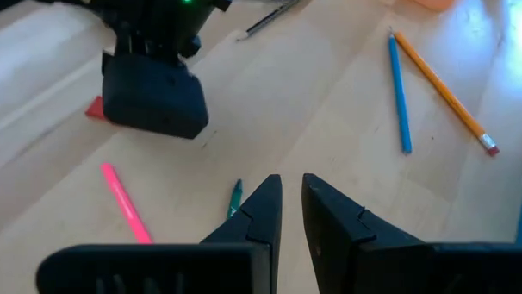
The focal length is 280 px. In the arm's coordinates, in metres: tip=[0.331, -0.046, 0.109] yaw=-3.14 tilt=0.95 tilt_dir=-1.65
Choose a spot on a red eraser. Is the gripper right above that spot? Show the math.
Red eraser: at (494, 151)
Spot straight below the gripper: (259, 256)
Offset right in the image ~ 0.225 m
Offset up in the image ~ 0.098 m
Image right, in the arm's axes = (cos(yaw), sin(yaw)) = (cos(-3.14), sin(-3.14)) = (-1.000, -0.002)
Image up, in the arm's axes = (-sin(yaw), cos(yaw)) = (0.002, -1.000)
Move = offset right * image right + offset up * image up = 0.225 * (-1.000, -0.002) + 0.098 * (0.002, -1.000) = (-0.225, -0.098) m
New position = tip + move = (0.331, -0.046) + (-0.225, -0.098) = (0.106, -0.144) m
Length of the move = sqrt((-0.225)**2 + (-0.098)**2) = 0.245 m
Lined up (within 0.02 m)? 0.245 >= 0.02, so no
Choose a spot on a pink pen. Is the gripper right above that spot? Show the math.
Pink pen: at (108, 172)
Spot straight below the gripper: (259, 256)
Offset right in the image ~ -0.126 m
Offset up in the image ~ 0.064 m
Image right, in the arm's axes = (cos(yaw), sin(yaw)) = (cos(-3.14), sin(-3.14)) = (-1.000, -0.002)
Image up, in the arm's axes = (-sin(yaw), cos(yaw)) = (0.002, -1.000)
Move = offset right * image right + offset up * image up = -0.126 * (-1.000, -0.002) + 0.064 * (0.002, -1.000) = (0.126, -0.064) m
New position = tip + move = (0.331, -0.046) + (0.126, -0.064) = (0.457, -0.110) m
Length of the move = sqrt(0.126**2 + (-0.064)**2) = 0.141 m
Lined up (within 0.02 m)? 0.141 >= 0.02, so no
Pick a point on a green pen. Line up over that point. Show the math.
Green pen: at (237, 191)
Spot straight below the gripper: (259, 256)
Offset right in the image ~ -0.019 m
Offset up in the image ~ 0.050 m
Image right, in the arm's axes = (cos(yaw), sin(yaw)) = (cos(-3.14), sin(-3.14)) = (-1.000, -0.002)
Image up, in the arm's axes = (-sin(yaw), cos(yaw)) = (0.002, -1.000)
Move = offset right * image right + offset up * image up = -0.019 * (-1.000, -0.002) + 0.050 * (0.002, -1.000) = (0.019, -0.050) m
New position = tip + move = (0.331, -0.046) + (0.019, -0.050) = (0.350, -0.096) m
Length of the move = sqrt(0.019**2 + (-0.050)**2) = 0.053 m
Lined up already (within 0.02 m)? 0.053 >= 0.02, so no
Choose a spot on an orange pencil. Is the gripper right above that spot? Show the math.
Orange pencil: at (478, 131)
Spot straight below the gripper: (259, 256)
Offset right in the image ~ 0.217 m
Offset up in the image ~ 0.119 m
Image right, in the arm's axes = (cos(yaw), sin(yaw)) = (cos(-3.14), sin(-3.14)) = (-1.000, -0.002)
Image up, in the arm's axes = (-sin(yaw), cos(yaw)) = (0.002, -1.000)
Move = offset right * image right + offset up * image up = 0.217 * (-1.000, -0.002) + 0.119 * (0.002, -1.000) = (-0.217, -0.119) m
New position = tip + move = (0.331, -0.046) + (-0.217, -0.119) = (0.114, -0.165) m
Length of the move = sqrt((-0.217)**2 + (-0.119)**2) = 0.247 m
Lined up (within 0.02 m)? 0.247 >= 0.02, so no
